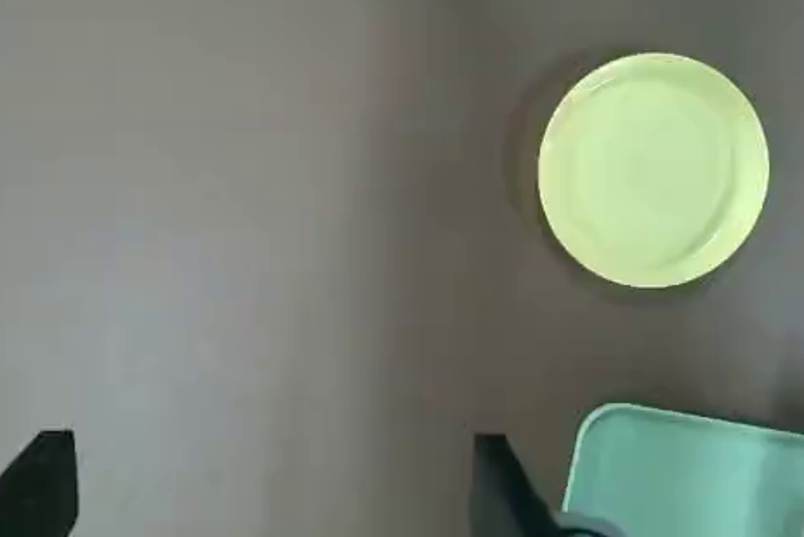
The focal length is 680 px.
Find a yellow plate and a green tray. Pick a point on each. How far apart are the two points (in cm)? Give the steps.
Yellow plate: at (652, 155), depth ≈ 54.6 cm
Green tray: at (695, 485), depth ≈ 55.9 cm
Offset in the image plane ≈ 27.8 cm
Depth offset = 55.9 - 54.6 = 1.3 cm
Total distance = sqrt(offset in the image plane^2 + depth offset^2) = sqrt(27.8^2 + 1.3^2) = 27.8 cm
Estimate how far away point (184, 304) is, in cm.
54.7
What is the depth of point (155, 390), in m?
0.549
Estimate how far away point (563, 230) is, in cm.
53.8
